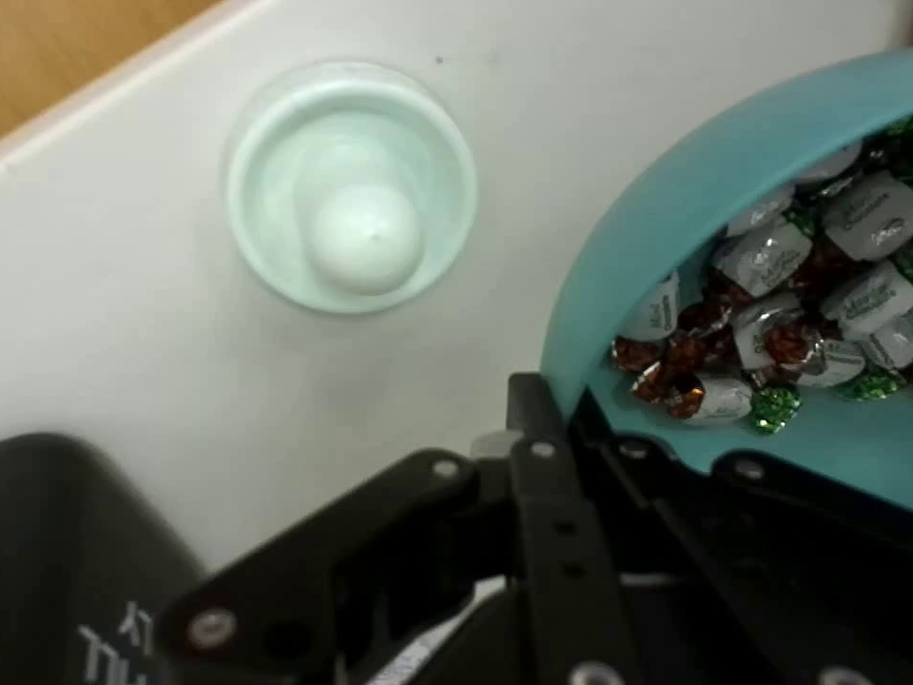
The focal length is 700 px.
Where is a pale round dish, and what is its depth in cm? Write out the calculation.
Position in the image: (351, 128)
Opposite edges: (225, 187), (477, 187)
Apparent size = 477 − 225 = 252 px
Real size ≈ 10.0 cm
Depth = focal length × real size ÷ apparent size = 700 × 10.0 ÷ 252 = 27.8 cm
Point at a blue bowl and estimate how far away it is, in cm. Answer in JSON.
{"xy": [860, 466], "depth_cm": 23.8}
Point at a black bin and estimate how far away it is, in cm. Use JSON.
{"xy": [14, 542], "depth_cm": 27.1}
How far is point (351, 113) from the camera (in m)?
0.265
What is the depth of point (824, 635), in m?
0.075
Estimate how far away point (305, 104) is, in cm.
25.3
